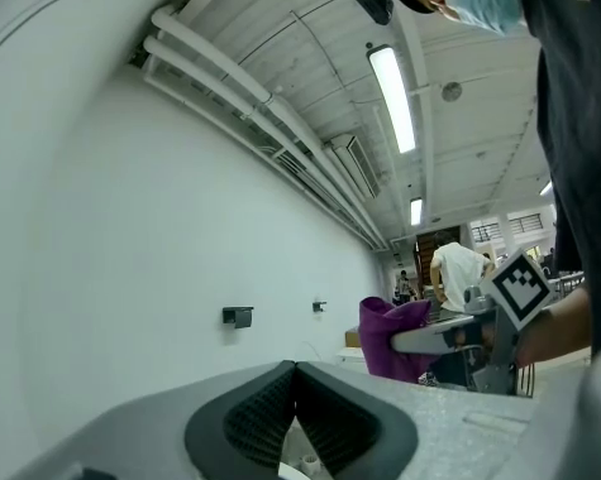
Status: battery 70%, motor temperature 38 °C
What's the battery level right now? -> The battery is at 70%.
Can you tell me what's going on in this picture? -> A person beside a white wall uses a hand-held gripper with a black-and-white marker to hold a purple cloth, while another gripper's dark jaws show at the bottom and other people are in the background.
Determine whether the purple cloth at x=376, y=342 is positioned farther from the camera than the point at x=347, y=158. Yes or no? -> no
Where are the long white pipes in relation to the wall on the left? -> Along the top of the wall
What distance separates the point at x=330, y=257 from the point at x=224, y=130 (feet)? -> 6.6 ft
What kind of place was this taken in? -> A large indoor room, like a lab or workshop
